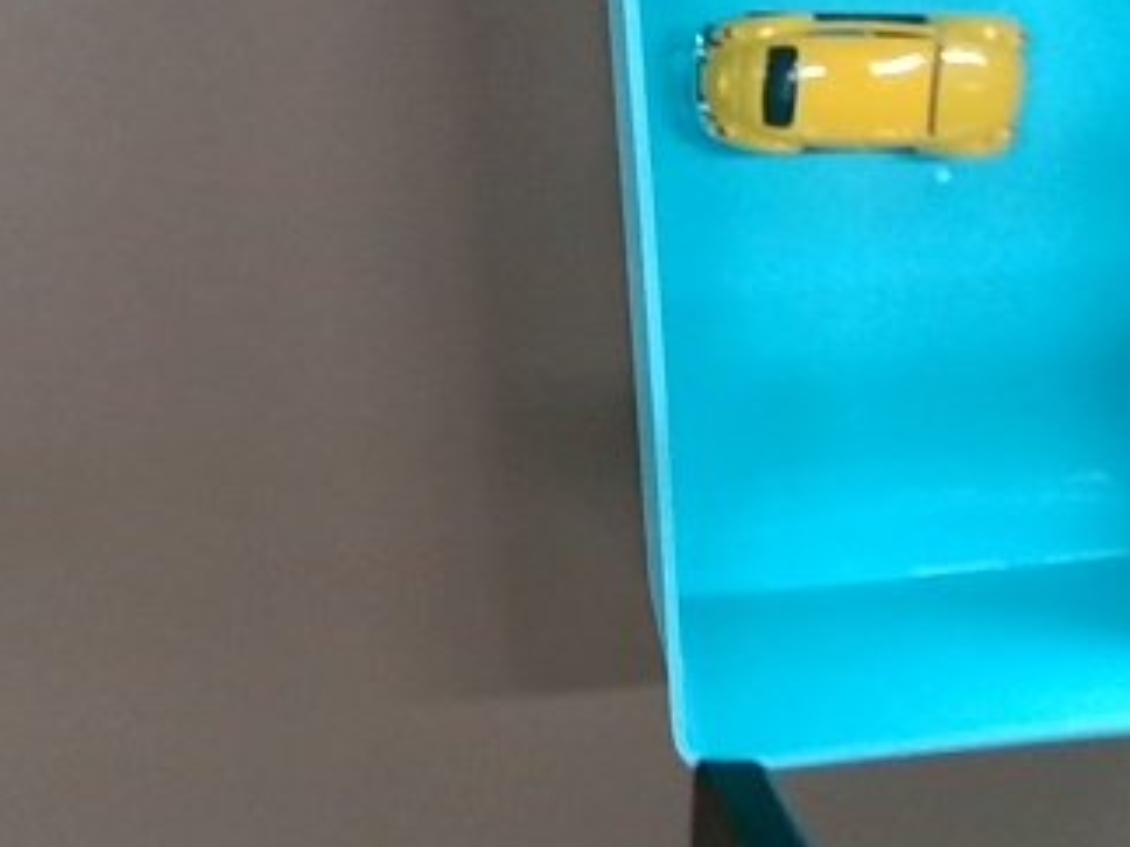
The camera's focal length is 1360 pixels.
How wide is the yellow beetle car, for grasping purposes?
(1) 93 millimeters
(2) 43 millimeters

(2) 43 millimeters

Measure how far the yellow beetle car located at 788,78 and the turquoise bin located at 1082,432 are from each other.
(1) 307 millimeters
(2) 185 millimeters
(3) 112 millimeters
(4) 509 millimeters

(2) 185 millimeters

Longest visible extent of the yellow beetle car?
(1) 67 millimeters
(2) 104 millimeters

(2) 104 millimeters

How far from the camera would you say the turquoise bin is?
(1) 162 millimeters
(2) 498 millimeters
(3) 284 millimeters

(2) 498 millimeters

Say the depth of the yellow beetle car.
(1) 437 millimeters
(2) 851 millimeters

(1) 437 millimeters

